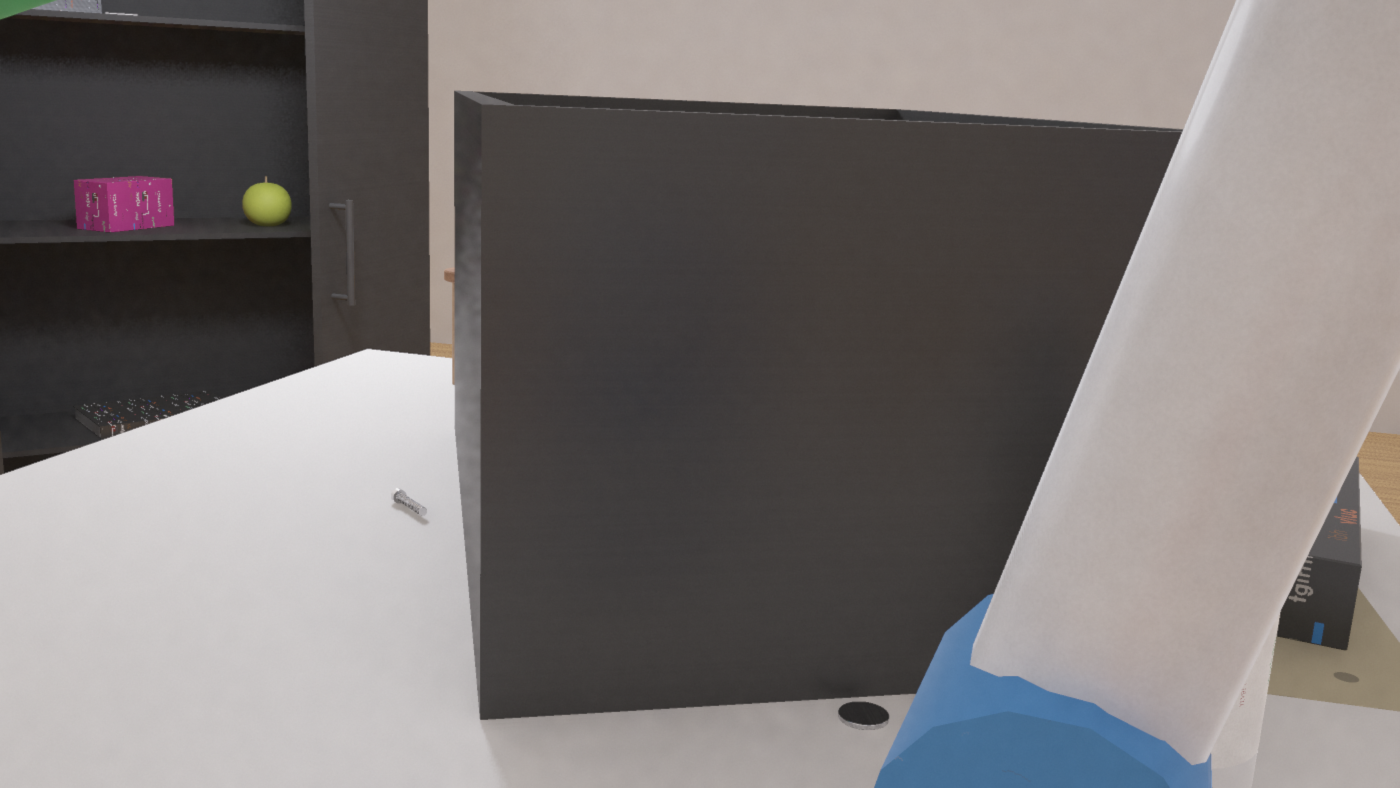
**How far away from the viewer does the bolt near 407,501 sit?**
68.5cm.

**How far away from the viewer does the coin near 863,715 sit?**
47.8cm.

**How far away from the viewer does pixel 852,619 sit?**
48.7cm.

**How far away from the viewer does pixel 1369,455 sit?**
337.5cm.

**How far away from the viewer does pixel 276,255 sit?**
217.9cm.

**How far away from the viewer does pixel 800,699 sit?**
49.1cm.

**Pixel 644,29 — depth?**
387.9cm.

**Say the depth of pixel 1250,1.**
19.1cm.

